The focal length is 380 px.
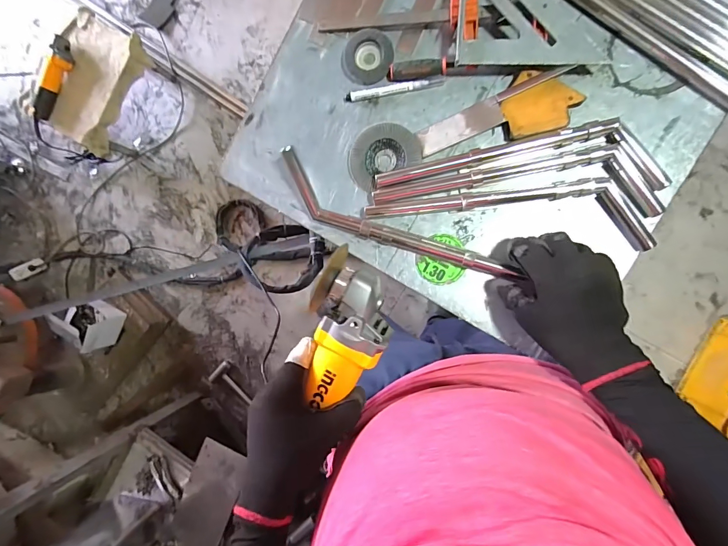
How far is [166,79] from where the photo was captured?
59.48 inches

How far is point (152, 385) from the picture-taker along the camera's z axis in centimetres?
156.0

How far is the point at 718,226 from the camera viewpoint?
127.4cm

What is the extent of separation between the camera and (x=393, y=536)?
251mm

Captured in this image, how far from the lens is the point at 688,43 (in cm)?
45.9

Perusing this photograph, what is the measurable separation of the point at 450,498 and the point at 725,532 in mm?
246

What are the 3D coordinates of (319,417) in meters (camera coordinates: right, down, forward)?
(-0.047, 0.153, 0.400)

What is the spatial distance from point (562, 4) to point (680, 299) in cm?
125.9

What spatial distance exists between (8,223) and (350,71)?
1931 millimetres

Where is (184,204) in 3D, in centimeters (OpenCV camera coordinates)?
(-72.2, -27.6, 152.5)

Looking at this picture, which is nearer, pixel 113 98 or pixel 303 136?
pixel 303 136

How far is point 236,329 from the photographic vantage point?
1493 mm

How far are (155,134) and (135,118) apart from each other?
0.329ft

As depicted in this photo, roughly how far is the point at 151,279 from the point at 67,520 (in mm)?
1084

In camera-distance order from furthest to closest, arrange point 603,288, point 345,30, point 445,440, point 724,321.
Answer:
point 724,321 → point 345,30 → point 603,288 → point 445,440

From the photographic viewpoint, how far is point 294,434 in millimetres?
392

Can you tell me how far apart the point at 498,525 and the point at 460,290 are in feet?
1.001

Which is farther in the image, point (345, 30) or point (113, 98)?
point (113, 98)

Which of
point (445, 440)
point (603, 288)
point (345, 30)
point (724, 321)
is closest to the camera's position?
point (445, 440)

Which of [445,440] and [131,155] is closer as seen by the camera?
[445,440]

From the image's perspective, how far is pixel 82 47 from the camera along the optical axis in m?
1.292

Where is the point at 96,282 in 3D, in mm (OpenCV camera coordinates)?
(-1127, 42, 1595)

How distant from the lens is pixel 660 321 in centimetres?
130.8
